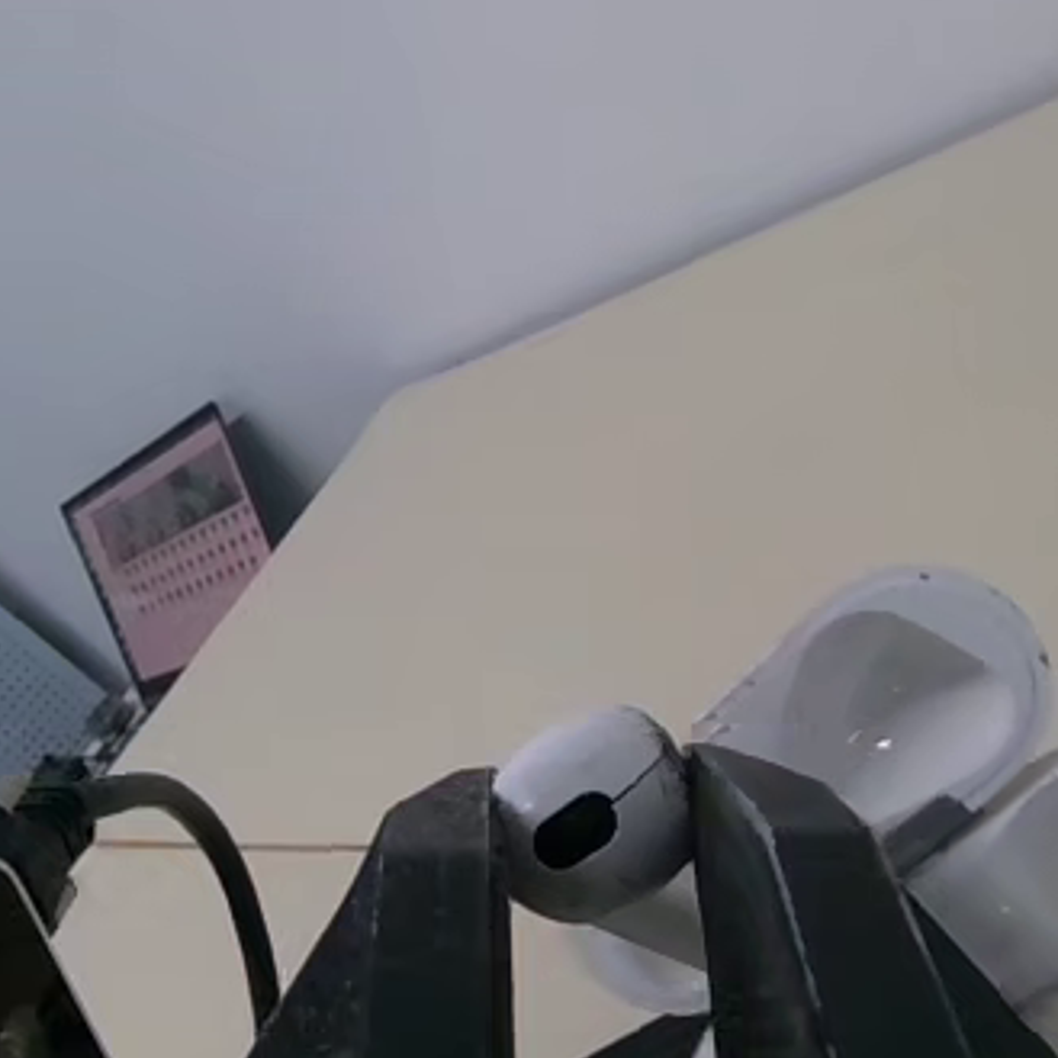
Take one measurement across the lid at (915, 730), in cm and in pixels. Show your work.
Actual size ≈ 2.0 cm
Edge pixels: (807, 622), (985, 800)
Size in the image = √((985 - 807)² + (800 - 622)²) = 252 px
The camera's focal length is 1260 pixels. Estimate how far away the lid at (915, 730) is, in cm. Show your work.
Distance = focal length × actual size / size in the image = 1260 × 2.0 / 252 = 10.0 cm
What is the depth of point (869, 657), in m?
0.099
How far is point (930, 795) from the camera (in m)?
0.100
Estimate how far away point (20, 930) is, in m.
0.130
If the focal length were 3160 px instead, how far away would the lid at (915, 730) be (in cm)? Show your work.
Distance = focal length × actual size / size in the image = 3160 × 2.0 / 252 = 25.1 cm
